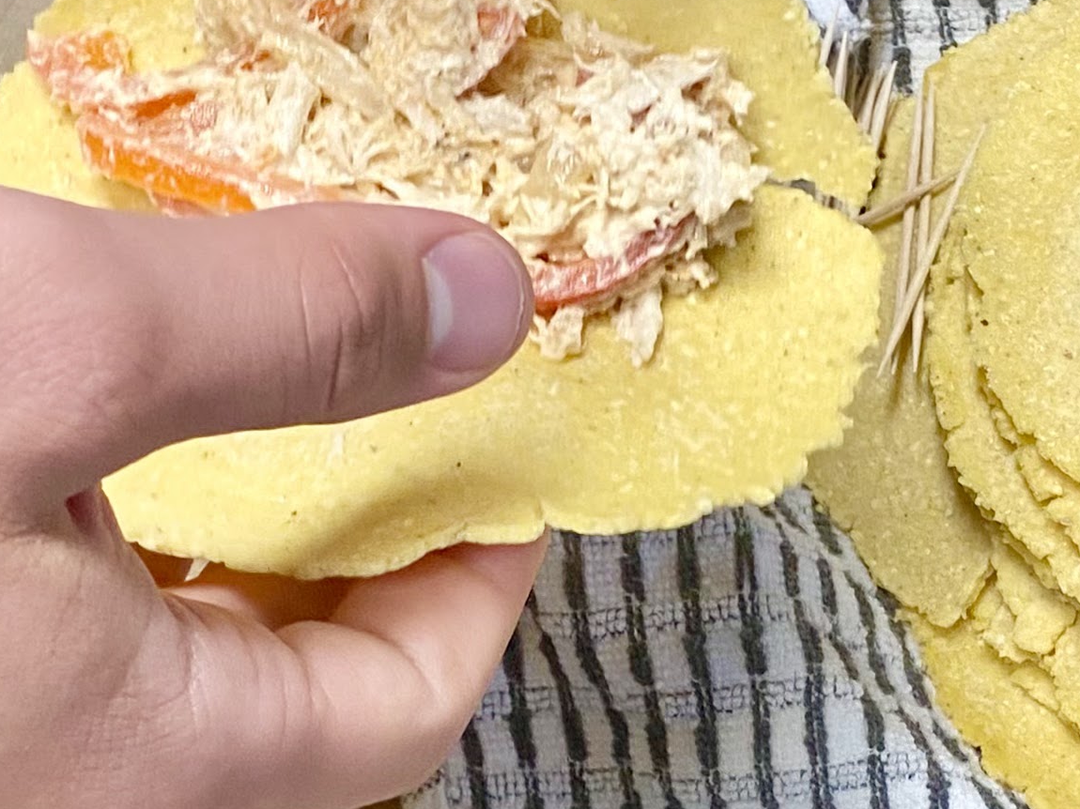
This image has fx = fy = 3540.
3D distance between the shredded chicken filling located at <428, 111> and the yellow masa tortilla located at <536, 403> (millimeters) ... 41
